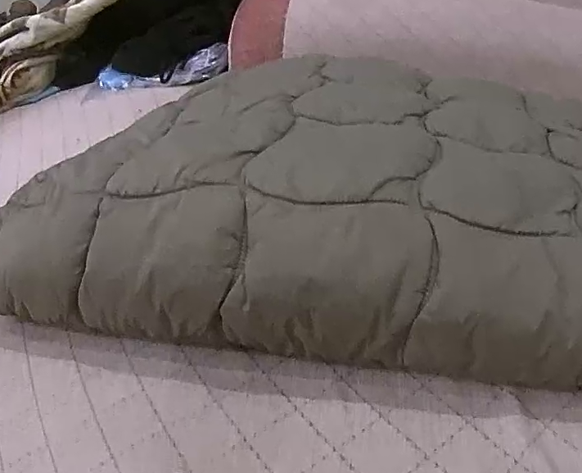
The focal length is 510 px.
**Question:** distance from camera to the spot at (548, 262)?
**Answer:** Its depth is about 9.2 inches.

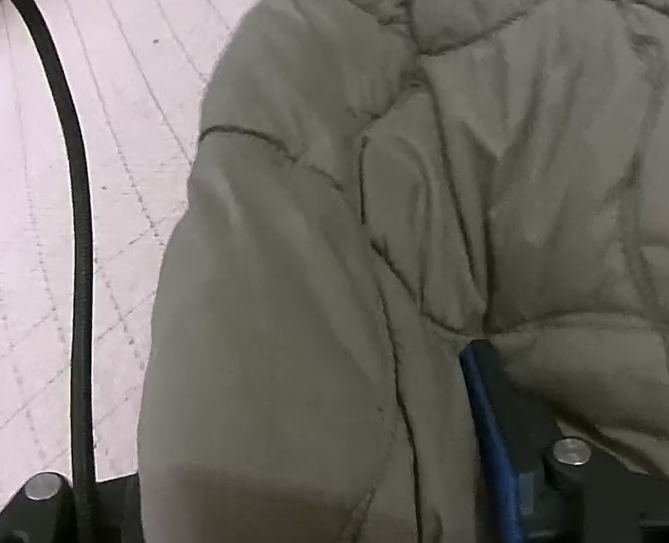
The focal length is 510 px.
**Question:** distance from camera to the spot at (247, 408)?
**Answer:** Its depth is about 2.9 inches.

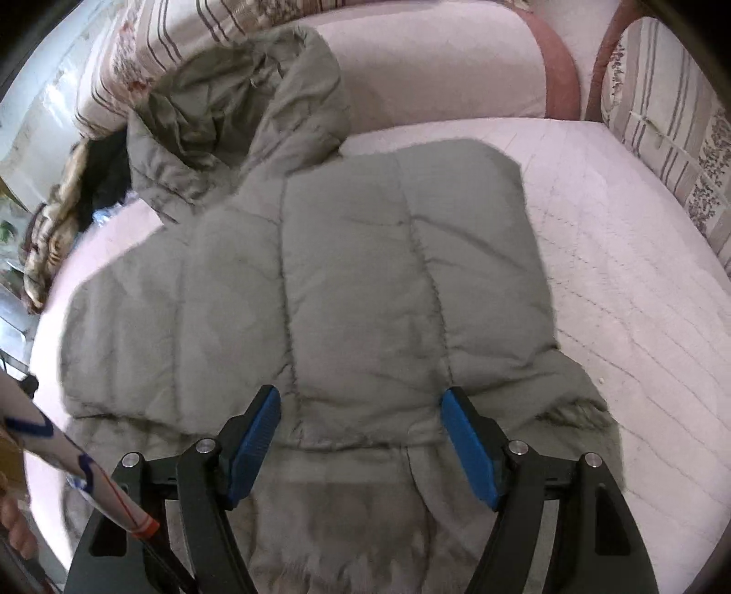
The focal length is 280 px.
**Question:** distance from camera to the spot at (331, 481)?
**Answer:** Its depth is about 4.7 inches.

